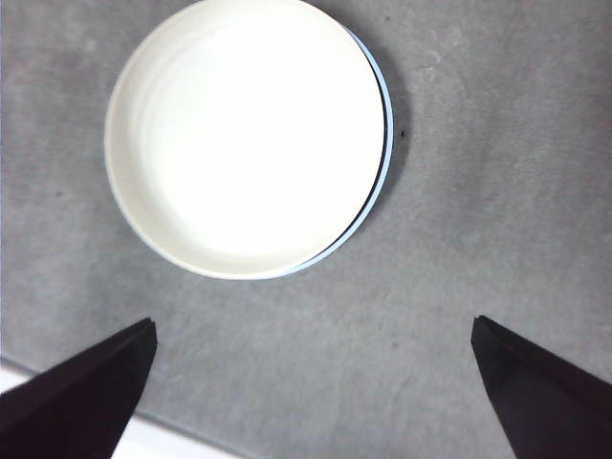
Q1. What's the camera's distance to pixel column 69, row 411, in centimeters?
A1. About 8.6 centimeters.

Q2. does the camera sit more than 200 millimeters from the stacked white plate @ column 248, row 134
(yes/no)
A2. Yes.

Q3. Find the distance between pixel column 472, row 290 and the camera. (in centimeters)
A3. About 28.8 centimeters.

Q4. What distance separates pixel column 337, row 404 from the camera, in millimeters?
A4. About 306 millimeters.

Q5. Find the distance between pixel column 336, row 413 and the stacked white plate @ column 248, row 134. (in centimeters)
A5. About 21.6 centimeters.

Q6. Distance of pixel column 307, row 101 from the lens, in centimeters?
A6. About 32.3 centimeters.

